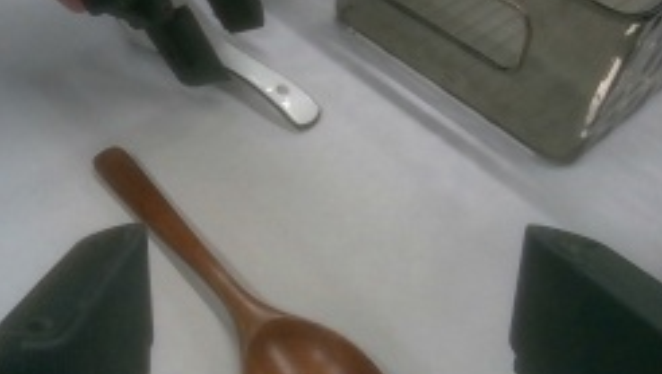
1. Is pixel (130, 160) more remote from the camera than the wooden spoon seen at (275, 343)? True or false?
true
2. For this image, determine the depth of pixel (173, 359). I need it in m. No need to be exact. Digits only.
0.21
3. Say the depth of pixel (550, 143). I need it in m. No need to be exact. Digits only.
0.26
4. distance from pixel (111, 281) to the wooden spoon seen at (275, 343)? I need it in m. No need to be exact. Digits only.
0.12
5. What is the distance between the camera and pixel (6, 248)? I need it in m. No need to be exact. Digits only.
0.24
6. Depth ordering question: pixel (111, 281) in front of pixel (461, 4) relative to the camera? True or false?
true
